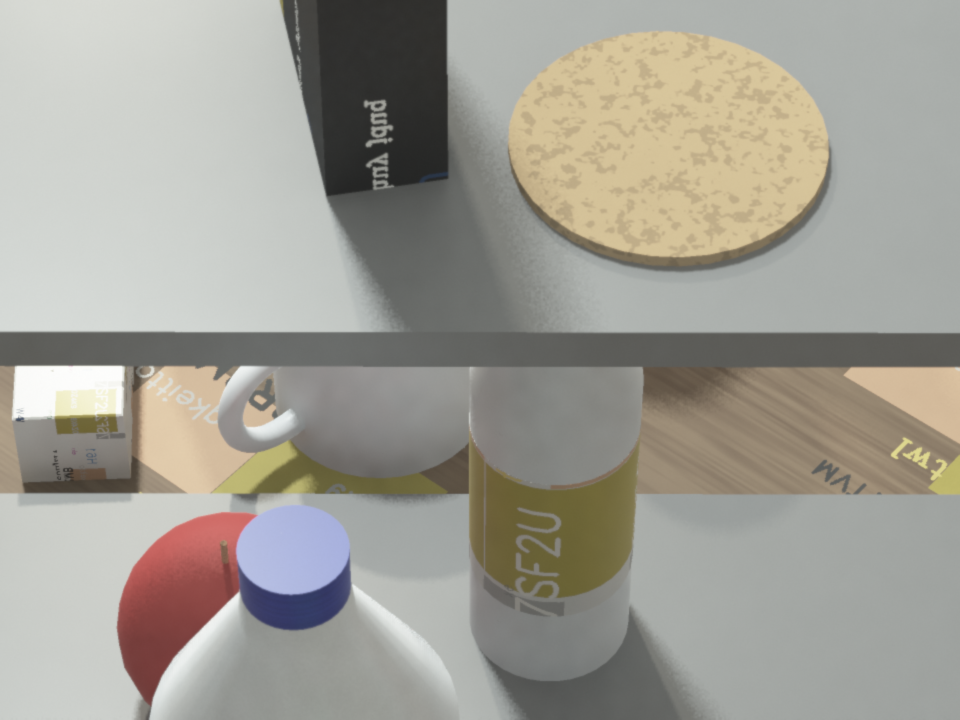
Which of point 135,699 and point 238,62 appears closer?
point 238,62

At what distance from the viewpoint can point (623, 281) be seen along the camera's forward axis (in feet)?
3.05

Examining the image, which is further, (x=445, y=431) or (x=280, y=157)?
(x=445, y=431)

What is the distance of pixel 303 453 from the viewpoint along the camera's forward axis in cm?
126.4

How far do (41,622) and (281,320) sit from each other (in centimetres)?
31.1

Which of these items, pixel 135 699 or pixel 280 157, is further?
pixel 135 699

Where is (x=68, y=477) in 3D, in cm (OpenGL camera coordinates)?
(-16.3, -4.6, -125.2)

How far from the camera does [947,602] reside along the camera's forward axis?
1.20 meters

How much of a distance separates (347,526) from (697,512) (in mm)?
136

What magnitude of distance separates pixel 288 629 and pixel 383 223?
0.15 meters

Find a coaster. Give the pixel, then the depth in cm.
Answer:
[668,148], 96.1 cm

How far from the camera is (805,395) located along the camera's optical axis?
50.61 inches

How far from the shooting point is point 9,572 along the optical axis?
1.21 meters

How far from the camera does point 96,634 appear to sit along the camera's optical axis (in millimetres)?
1186

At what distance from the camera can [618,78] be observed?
0.98m

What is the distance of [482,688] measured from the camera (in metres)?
1.17

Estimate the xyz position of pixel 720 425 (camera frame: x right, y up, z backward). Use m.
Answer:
(0.097, -0.026, -1.275)

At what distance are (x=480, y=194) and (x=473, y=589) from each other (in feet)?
0.82
